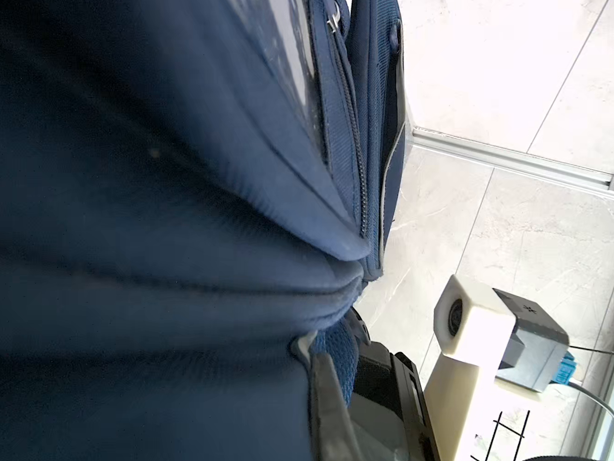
(1) Let me know the depth of the point at [602, 26]. Answer in centimetres.
Solution: I'd estimate 33.3 cm.
(2) Let me know the depth of the point at [556, 221]. Answer in centimetres.
Solution: I'd estimate 65.4 cm.
(3) Let me know the depth of the point at [574, 211]. Answer in centimetres.
Solution: I'd estimate 64.4 cm.
(4) Let me know the depth of the point at [608, 191]. Answer in centimetres.
Solution: I'd estimate 61.4 cm.
(5) Let me know the depth of the point at [459, 97]. Answer in centimetres.
Solution: I'd estimate 57.7 cm.
